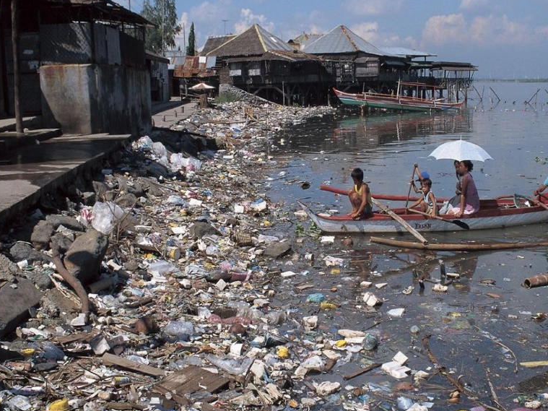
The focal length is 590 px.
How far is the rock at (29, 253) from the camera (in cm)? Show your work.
Edges: (11, 257), (49, 257)
Actual span ≈ 37.4 cm
Apparent span = 49 − 11 = 38 px
Depth = focal length × actual span ÷ apparent span = 590 × 37.4 ÷ 38 = 580.7 cm
